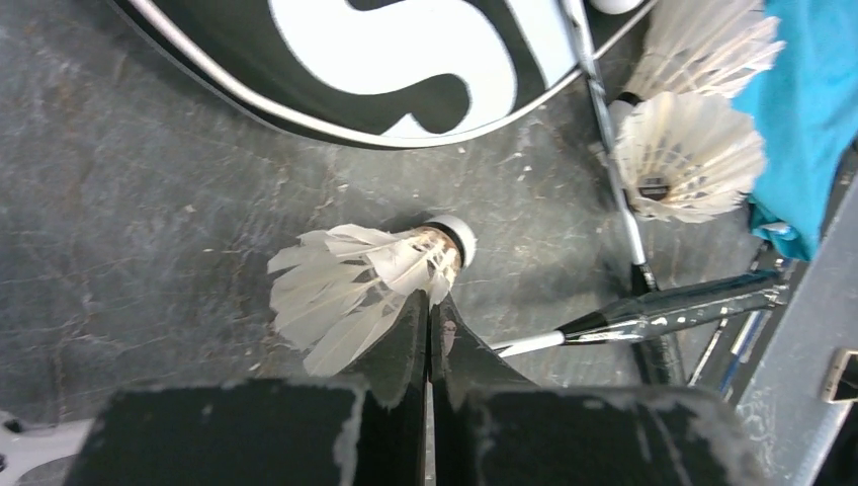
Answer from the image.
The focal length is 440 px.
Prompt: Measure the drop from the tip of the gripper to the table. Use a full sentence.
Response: The tool tip's height over the table is 4.9 cm.

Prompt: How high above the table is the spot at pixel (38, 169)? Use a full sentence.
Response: Measured up from the table, the spot at pixel (38, 169) is at 0.0 cm.

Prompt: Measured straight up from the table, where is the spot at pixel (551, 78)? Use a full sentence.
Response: Measured up from the table, the spot at pixel (551, 78) is at 1.9 cm.

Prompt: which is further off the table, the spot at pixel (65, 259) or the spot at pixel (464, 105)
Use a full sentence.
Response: Of the spot at pixel (65, 259) and the spot at pixel (464, 105), the spot at pixel (464, 105) is higher.

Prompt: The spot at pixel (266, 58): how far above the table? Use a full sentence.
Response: The spot at pixel (266, 58) is 2.7 cm above the table.

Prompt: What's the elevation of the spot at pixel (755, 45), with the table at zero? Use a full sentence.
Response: Relative to the table, the height of the spot at pixel (755, 45) is 5.6 cm.

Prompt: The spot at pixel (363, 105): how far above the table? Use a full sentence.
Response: Relative to the table, the height of the spot at pixel (363, 105) is 2.6 cm.

